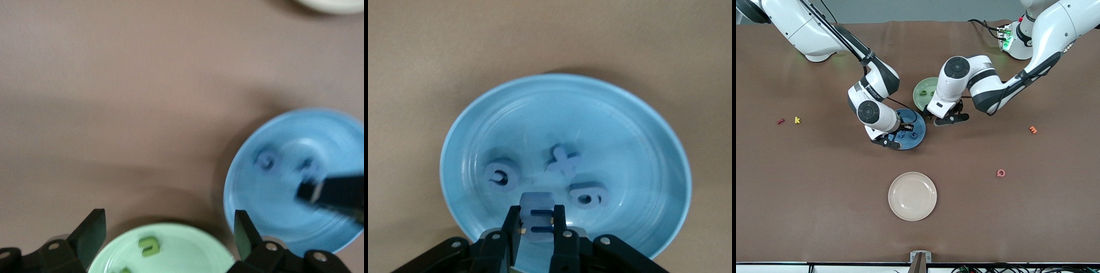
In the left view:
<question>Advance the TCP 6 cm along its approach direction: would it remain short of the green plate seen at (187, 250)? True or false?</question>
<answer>True</answer>
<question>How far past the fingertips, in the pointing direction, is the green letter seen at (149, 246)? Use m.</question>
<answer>0.116 m</answer>
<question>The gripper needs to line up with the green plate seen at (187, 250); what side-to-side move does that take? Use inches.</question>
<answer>Right: 0.6 in</answer>
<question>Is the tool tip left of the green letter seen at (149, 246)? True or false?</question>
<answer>False</answer>
